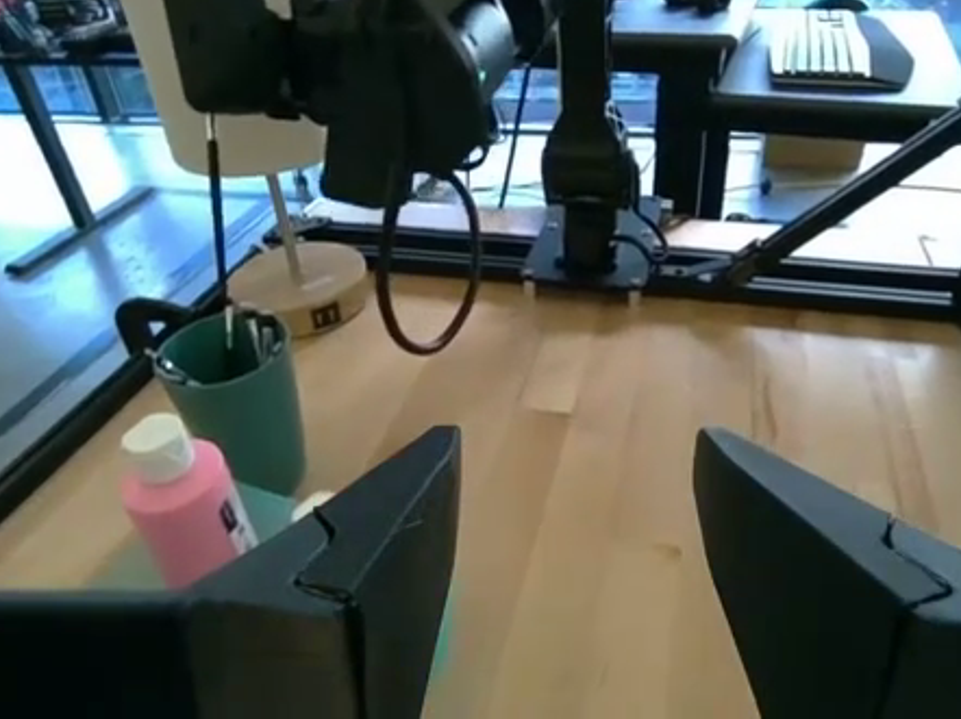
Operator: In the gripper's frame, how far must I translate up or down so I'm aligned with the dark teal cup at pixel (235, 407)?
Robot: Down: 13.8 cm
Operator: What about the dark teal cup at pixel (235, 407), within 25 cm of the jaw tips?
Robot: No
